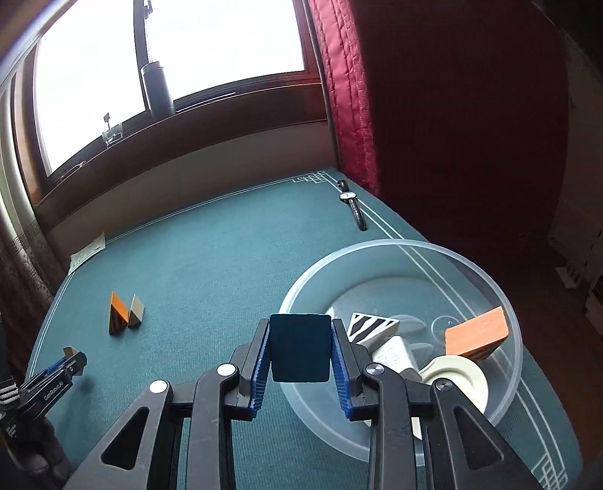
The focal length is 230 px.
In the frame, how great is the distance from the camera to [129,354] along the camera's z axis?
0.697 feet

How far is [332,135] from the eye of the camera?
0.488 meters

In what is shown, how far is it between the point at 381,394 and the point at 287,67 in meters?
0.817

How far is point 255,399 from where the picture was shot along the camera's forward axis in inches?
2.71

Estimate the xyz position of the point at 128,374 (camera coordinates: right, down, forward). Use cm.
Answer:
(-20.3, 12.6, 19.2)

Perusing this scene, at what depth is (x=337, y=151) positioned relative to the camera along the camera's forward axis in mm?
511

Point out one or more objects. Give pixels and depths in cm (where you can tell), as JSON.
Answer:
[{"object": "orange block", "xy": [476, 336], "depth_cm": 14.2}, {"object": "striped wedge", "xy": [371, 326], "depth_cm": 17.8}, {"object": "wristwatch", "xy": [352, 204], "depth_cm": 36.5}, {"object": "dark blue block", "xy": [300, 347], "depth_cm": 10.9}, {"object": "white disc", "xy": [453, 378]}, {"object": "clear plastic bowl", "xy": [484, 279]}]

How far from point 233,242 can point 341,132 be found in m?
0.338

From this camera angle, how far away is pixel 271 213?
0.410 metres

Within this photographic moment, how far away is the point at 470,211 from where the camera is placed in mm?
488

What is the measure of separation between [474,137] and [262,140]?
0.529m

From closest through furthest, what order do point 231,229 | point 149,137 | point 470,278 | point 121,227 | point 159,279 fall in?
point 470,278
point 159,279
point 231,229
point 149,137
point 121,227

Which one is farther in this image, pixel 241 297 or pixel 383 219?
pixel 383 219

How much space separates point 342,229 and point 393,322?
0.194m

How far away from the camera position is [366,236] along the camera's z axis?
1.061 ft

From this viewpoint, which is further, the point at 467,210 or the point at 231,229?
the point at 467,210

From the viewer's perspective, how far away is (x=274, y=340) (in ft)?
0.358

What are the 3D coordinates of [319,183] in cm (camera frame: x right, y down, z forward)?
(3.6, -17.9, 48.8)
